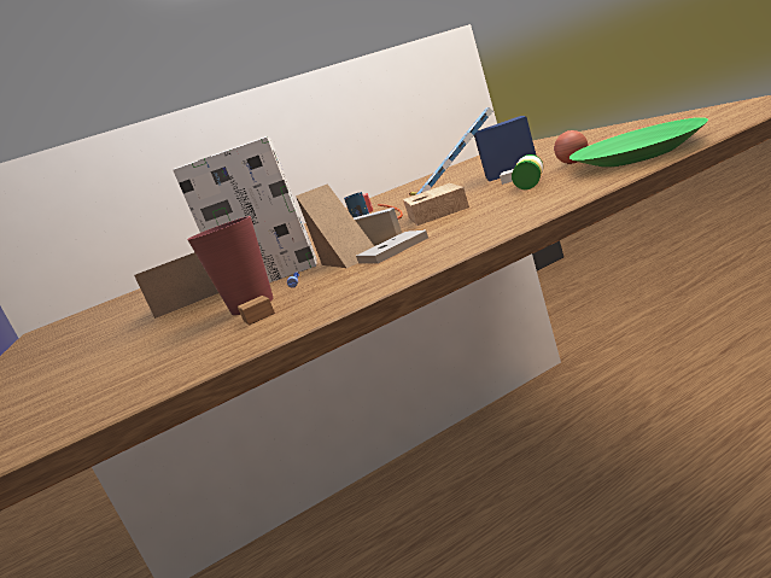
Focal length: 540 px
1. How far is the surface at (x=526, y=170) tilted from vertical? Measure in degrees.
0
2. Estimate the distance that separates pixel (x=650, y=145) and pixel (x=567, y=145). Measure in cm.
20
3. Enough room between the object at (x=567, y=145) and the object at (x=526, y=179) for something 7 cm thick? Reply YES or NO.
NO
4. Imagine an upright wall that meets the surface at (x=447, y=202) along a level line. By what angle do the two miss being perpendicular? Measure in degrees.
90
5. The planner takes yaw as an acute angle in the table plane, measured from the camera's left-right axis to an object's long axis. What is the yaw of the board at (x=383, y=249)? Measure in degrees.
37
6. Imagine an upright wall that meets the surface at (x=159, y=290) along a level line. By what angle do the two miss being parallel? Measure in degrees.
0
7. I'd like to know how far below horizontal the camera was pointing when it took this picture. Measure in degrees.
15
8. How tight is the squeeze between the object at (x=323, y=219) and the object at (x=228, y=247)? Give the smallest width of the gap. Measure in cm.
10
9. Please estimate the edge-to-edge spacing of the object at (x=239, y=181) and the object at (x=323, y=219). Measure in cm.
1
